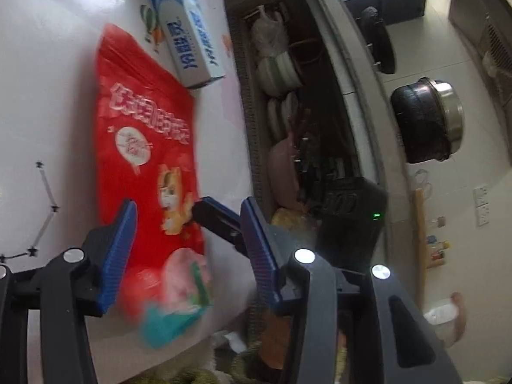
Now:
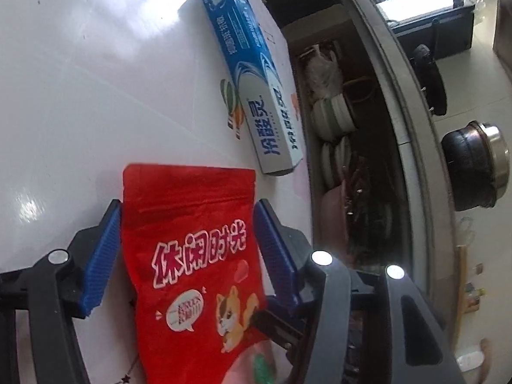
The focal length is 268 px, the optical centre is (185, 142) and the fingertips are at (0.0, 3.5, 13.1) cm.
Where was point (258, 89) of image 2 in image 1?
[175, 11]
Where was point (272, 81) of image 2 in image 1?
[190, 6]
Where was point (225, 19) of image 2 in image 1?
out of view
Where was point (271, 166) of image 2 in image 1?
[190, 80]
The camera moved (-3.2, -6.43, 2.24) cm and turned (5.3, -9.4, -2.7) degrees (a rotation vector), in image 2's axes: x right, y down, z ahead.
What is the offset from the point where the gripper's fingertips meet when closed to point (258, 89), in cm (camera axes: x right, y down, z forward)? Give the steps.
Match in image 1: (175, 11)
Lens distortion: too large to triangulate
Depth ≈ 25.7 cm
Right of the camera ≈ 7.3 cm
Down from the camera ≈ -5.4 cm
Offset = (right, down, depth) − fingertips = (7.3, -5.4, 25.7) − (0.0, 3.5, 13.1) = (7.3, -8.9, 12.6) cm
Is that point where the fingertips would close? no
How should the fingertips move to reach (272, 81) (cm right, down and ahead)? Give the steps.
Match in image 1: (190, 6)
Lens distortion: too large to triangulate
Depth ≈ 26.5 cm
Right of the camera ≈ 9.2 cm
Down from the camera ≈ -6.4 cm
Offset = (right, down, depth) − fingertips = (9.2, -6.4, 26.5) − (0.0, 3.5, 13.1) = (9.2, -9.9, 13.4) cm
Is that point where the fingertips would close? no
